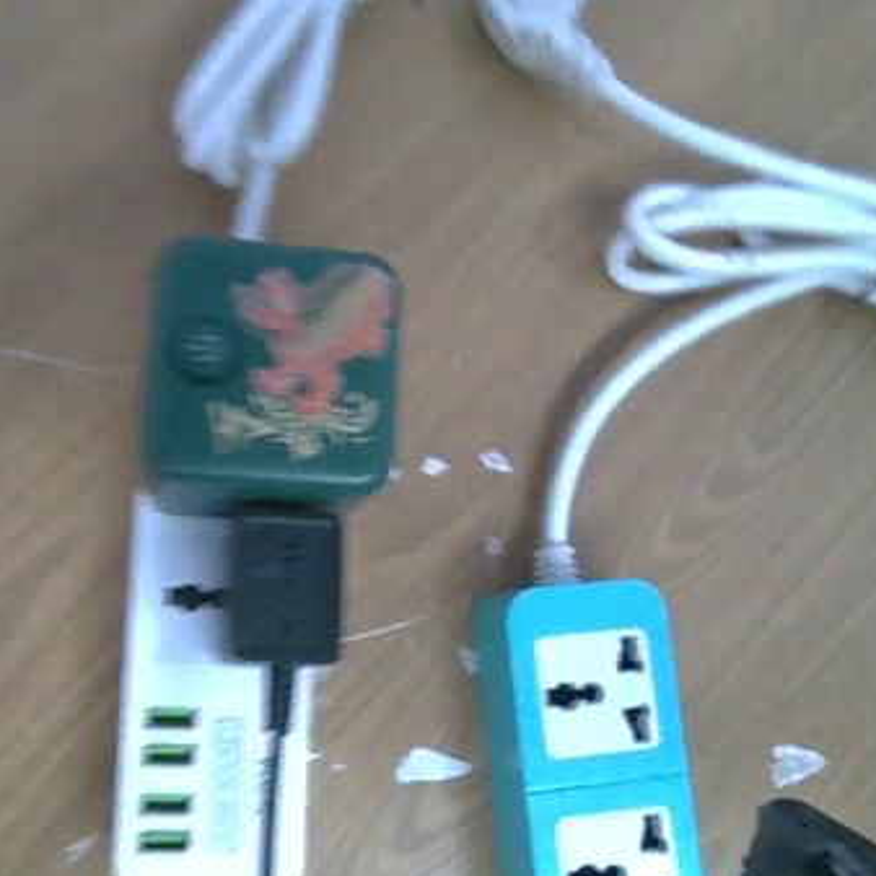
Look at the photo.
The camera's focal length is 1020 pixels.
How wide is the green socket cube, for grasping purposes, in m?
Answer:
roughly 0.054 m
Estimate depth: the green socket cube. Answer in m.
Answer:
The green socket cube sits about 0.223 m away.
